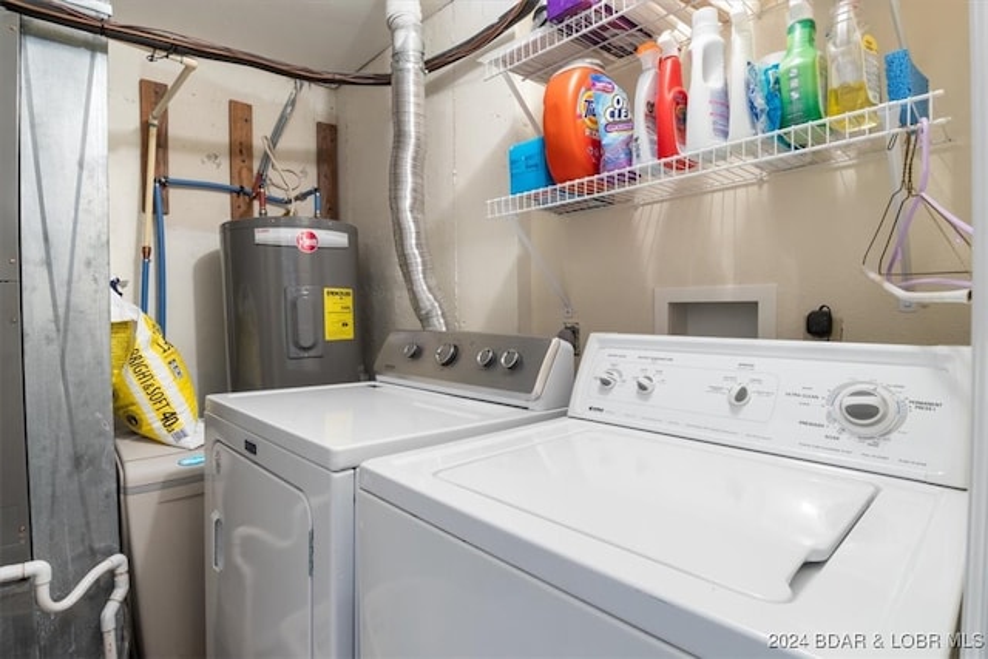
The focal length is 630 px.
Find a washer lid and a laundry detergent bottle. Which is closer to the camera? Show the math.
Washer lid: at (680, 503), depth ≈ 70.2 cm
Laundry detergent bottle: at (706, 84), depth ≈ 103.9 cm
Comparison: 70.2 < 103.9
Closer: washer lid
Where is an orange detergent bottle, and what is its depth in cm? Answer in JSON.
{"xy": [571, 122], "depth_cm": 120.9}
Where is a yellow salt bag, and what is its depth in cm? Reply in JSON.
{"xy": [150, 380], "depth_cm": 155.5}
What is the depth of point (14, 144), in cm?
121.8
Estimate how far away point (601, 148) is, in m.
1.217
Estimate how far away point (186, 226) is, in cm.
206.8
